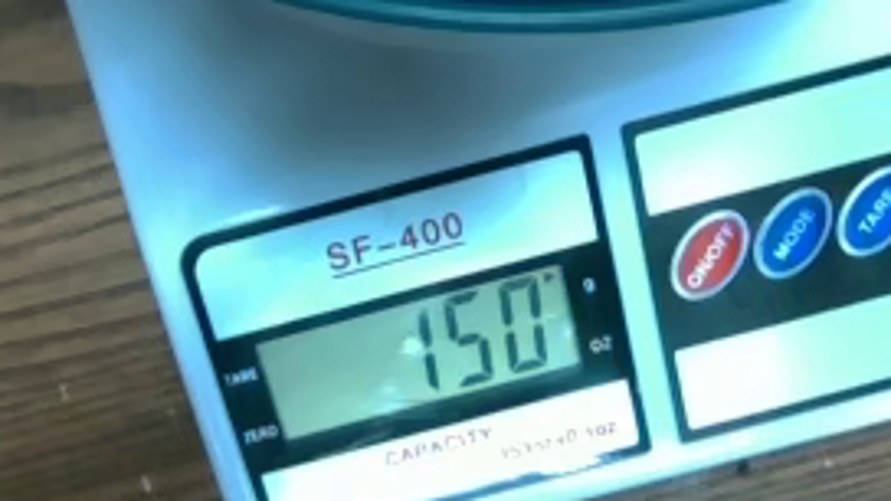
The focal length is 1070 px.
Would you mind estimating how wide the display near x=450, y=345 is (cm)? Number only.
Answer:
1.7
